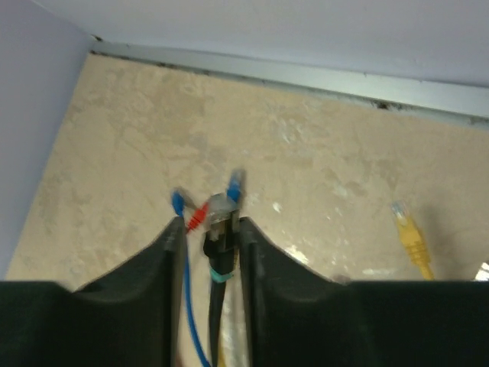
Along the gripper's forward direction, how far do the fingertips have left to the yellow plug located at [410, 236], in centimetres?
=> 4.0
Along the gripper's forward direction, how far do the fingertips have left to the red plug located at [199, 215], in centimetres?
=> 13.8
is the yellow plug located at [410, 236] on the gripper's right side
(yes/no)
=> yes
